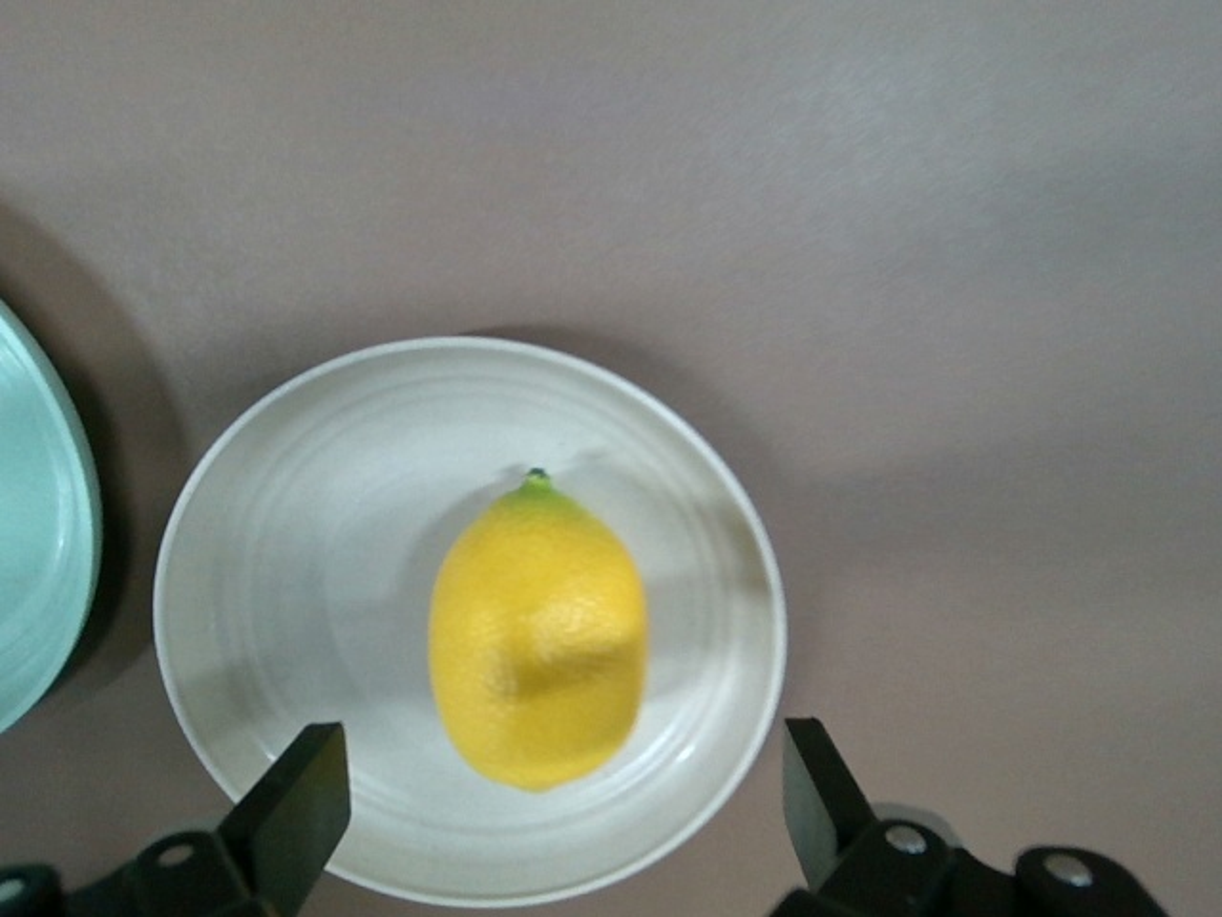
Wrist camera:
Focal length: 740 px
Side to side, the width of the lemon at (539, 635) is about 6 cm.
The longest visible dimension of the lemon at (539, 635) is 9 cm.
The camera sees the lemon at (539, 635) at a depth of 19 cm.
